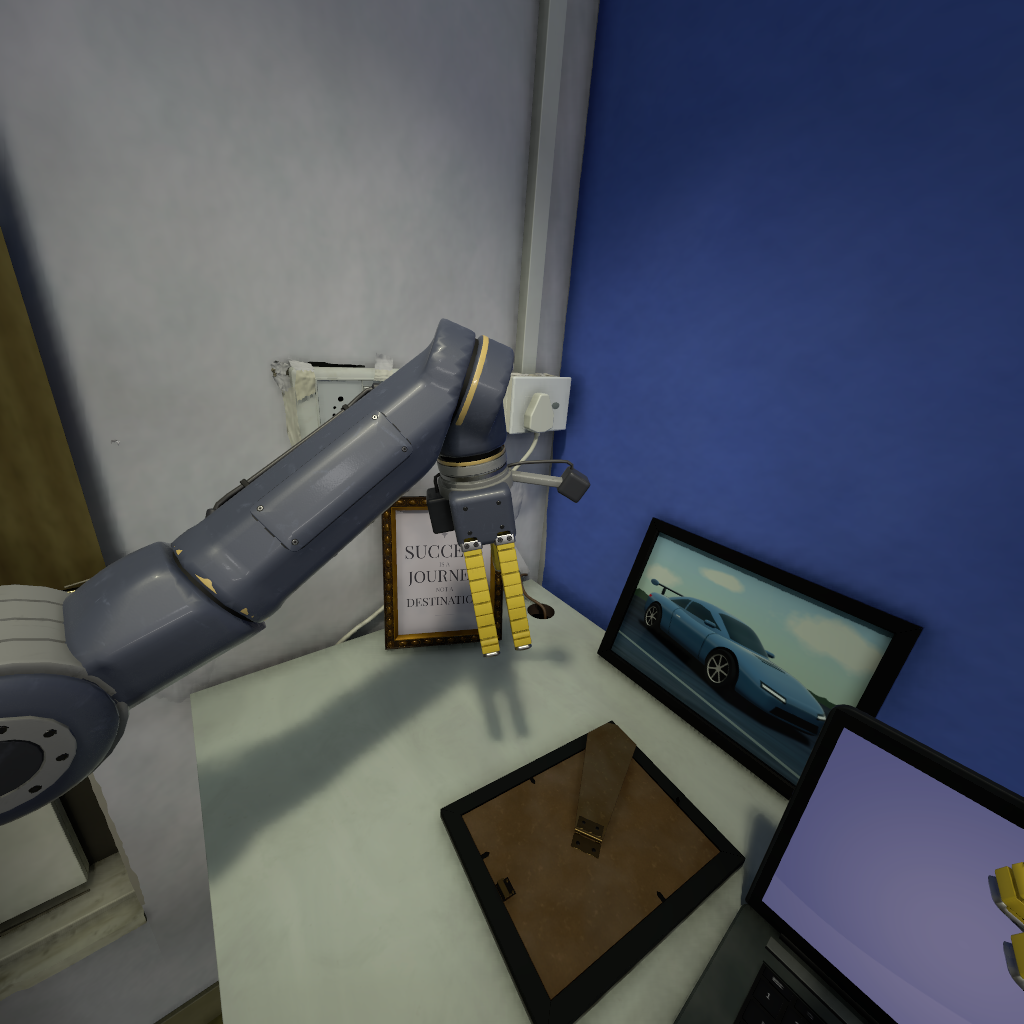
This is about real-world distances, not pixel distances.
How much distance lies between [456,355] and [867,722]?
15.35 inches

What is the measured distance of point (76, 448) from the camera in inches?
17.82

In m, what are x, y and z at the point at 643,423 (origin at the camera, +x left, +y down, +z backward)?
(-0.207, -0.139, -0.685)

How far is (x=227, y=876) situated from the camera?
402 millimetres

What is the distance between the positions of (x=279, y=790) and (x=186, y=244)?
1.934ft

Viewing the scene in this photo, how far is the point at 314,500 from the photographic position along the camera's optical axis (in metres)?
0.288

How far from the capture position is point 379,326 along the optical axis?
59.2cm

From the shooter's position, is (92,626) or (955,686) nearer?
(92,626)

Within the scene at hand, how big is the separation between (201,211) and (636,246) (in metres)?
0.546

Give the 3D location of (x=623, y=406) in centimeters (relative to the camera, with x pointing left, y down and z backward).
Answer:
(-18.2, -17.2, -71.0)

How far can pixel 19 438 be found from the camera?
39.1cm

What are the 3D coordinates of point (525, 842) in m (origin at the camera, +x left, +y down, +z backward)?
(-0.013, 0.329, -0.434)

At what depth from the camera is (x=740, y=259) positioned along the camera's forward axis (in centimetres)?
53.4

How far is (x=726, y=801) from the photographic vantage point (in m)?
0.504

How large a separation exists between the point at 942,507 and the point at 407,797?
62.9cm

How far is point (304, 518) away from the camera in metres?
0.285

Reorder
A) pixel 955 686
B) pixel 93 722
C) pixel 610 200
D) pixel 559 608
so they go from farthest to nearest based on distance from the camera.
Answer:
pixel 559 608 > pixel 610 200 > pixel 955 686 > pixel 93 722

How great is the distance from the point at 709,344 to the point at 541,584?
0.578 metres

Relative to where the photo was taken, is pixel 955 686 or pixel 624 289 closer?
pixel 955 686

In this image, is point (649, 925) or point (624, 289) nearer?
point (649, 925)

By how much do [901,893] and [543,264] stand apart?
31.15 inches

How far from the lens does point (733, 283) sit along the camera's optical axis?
54.5cm

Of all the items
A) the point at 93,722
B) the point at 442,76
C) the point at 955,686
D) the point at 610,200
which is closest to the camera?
the point at 93,722
